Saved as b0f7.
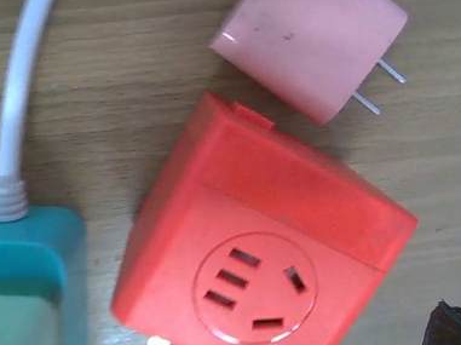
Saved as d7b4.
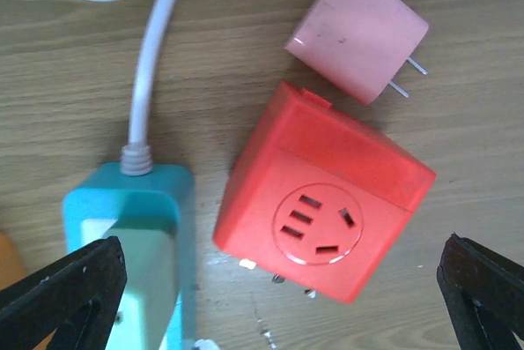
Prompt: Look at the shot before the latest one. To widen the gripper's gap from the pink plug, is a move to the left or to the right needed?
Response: Left.

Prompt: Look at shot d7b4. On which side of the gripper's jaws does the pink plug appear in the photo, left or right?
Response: Right.

